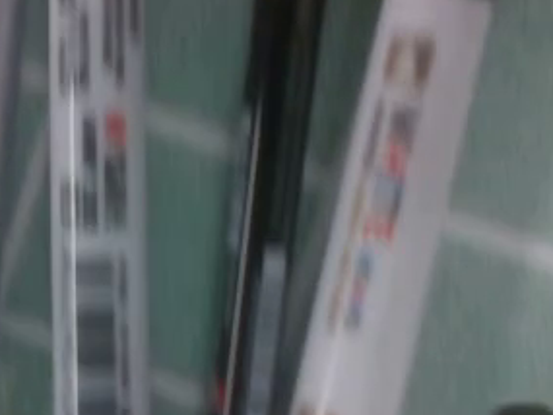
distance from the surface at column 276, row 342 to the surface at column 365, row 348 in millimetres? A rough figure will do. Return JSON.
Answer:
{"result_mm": 17}
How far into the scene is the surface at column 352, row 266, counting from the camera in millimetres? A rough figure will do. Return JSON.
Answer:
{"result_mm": 177}
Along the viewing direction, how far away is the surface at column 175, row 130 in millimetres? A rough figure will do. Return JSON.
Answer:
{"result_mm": 194}
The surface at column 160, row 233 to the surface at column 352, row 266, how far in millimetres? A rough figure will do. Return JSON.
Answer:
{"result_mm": 35}
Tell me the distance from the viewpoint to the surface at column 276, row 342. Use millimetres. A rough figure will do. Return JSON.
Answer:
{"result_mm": 189}
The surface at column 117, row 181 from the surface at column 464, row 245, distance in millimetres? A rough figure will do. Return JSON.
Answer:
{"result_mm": 58}
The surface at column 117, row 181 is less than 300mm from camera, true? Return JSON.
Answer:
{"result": true}
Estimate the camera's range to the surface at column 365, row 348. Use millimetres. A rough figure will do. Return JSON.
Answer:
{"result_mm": 179}
